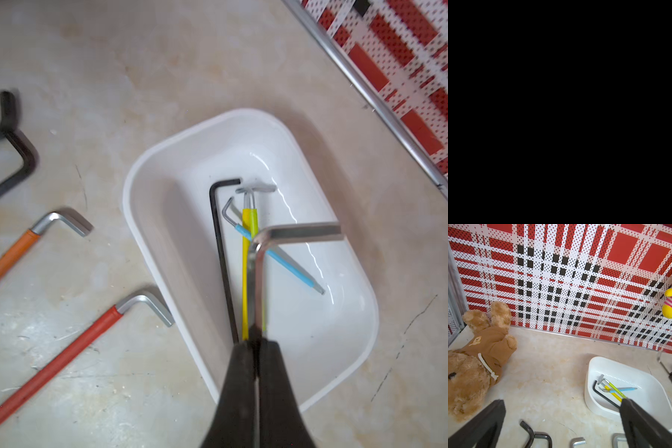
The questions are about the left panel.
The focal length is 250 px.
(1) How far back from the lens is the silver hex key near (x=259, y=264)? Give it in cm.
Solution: 8.7 cm
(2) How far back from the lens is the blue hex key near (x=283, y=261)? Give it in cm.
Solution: 28.2 cm
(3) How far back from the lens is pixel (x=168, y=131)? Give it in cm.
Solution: 30.3 cm
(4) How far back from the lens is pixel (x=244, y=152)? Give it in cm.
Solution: 30.0 cm
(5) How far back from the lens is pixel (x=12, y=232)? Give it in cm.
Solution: 27.9 cm
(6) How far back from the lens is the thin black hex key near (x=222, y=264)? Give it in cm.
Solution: 28.2 cm
